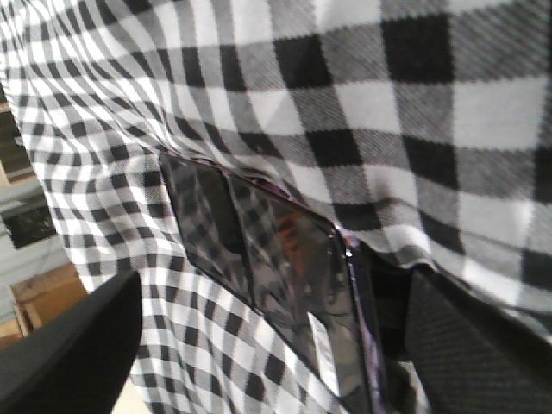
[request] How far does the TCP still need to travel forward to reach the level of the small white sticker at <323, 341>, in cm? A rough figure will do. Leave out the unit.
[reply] 2
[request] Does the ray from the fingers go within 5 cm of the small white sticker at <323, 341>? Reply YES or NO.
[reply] YES.
